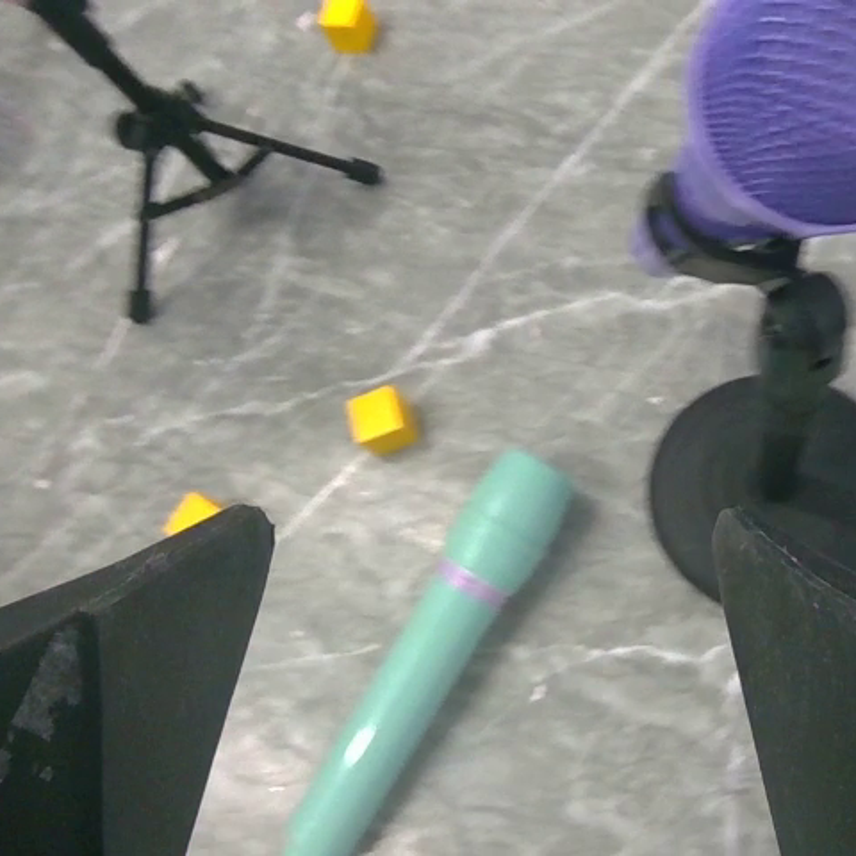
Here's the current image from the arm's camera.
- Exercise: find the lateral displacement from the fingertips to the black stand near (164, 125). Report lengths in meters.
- 0.192m left.
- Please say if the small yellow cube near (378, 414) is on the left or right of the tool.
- Left.
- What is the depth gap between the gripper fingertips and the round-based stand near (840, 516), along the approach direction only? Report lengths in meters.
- Roughly 0.106m.
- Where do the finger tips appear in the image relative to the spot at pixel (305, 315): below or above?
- Below.
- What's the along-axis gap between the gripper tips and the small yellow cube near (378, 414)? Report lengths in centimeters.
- Roughly 17.9cm.
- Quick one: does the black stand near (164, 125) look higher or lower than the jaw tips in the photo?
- Higher.
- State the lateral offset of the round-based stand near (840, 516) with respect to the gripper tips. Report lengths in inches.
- 5.8in right.
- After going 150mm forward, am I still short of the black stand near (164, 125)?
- Yes.
